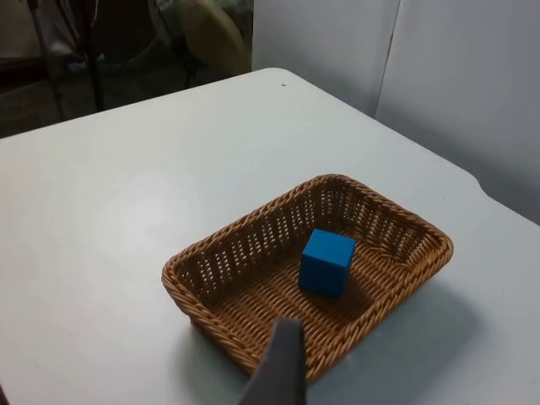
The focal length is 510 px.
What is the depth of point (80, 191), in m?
0.720
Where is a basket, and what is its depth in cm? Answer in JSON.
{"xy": [233, 280], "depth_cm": 59.5}
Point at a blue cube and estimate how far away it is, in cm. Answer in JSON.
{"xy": [326, 256], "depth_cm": 56.4}
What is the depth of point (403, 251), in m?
0.640
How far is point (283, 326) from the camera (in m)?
0.111
